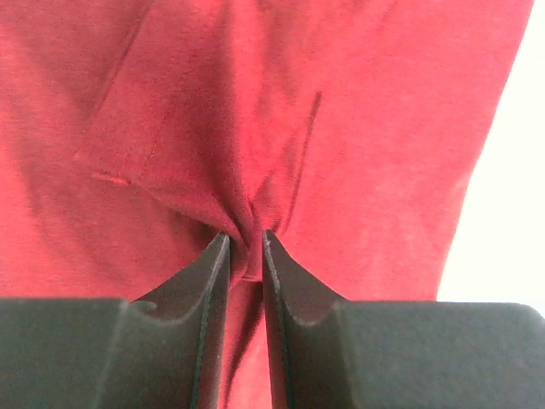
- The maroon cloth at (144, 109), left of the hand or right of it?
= left
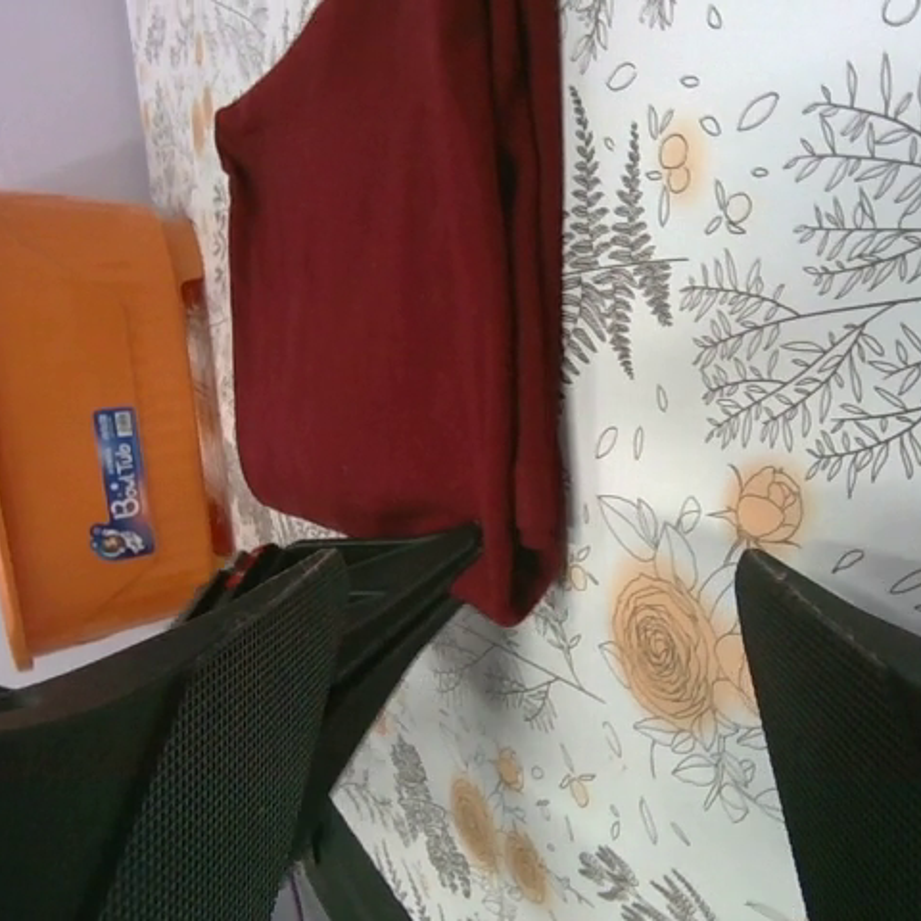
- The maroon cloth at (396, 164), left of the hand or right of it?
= left
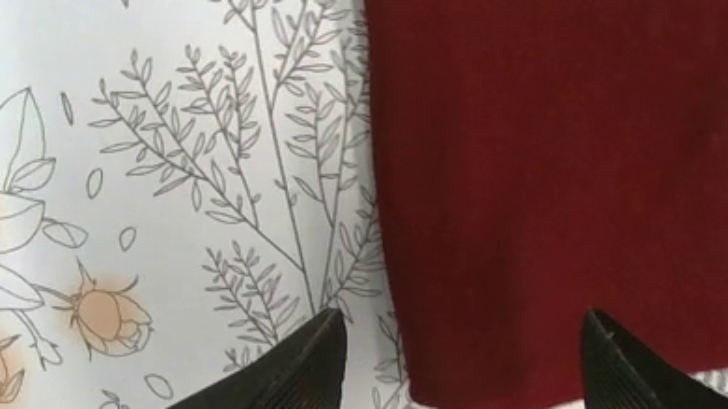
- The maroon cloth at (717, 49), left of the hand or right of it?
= right
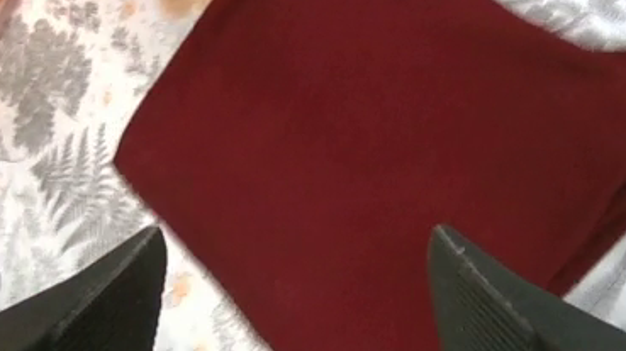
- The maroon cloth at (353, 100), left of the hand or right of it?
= right
